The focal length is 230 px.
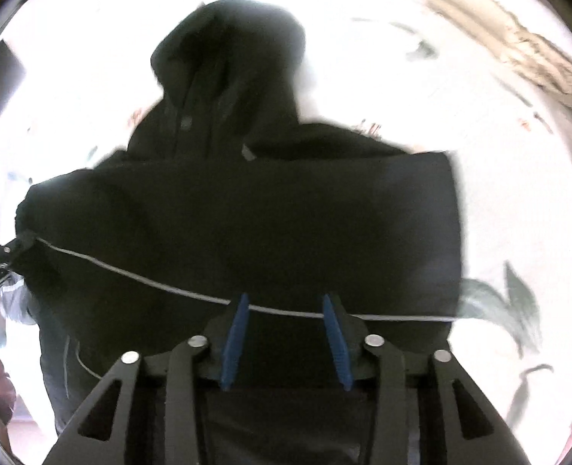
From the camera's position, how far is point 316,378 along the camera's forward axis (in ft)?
0.396

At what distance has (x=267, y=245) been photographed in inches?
6.19

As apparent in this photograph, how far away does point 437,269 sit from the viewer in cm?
15.0

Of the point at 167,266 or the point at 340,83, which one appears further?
the point at 340,83

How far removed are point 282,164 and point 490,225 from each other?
0.197 metres

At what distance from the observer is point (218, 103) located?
0.224m

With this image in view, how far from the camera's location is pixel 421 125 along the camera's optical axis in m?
0.204

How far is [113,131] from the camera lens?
301 mm

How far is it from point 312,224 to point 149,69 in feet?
1.789

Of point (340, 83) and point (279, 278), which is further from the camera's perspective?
point (340, 83)

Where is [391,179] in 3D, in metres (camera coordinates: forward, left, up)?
(0.171, -0.083, 0.042)

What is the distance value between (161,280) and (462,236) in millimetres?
246

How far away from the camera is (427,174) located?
17.8cm

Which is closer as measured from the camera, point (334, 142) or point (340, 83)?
point (334, 142)

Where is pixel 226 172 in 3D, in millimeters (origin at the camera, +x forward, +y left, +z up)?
(186, 49, 49)

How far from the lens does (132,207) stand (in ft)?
0.612

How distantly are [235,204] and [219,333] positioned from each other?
110mm

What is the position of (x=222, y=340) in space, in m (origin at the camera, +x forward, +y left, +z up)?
(0.077, 0.023, -0.039)

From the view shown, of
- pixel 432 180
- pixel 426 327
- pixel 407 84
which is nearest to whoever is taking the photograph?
pixel 426 327

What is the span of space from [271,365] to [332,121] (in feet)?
0.725

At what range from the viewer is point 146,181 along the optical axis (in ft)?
0.637

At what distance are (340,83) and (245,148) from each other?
0.510 ft

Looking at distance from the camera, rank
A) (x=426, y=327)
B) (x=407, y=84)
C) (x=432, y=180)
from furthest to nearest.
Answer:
1. (x=407, y=84)
2. (x=432, y=180)
3. (x=426, y=327)
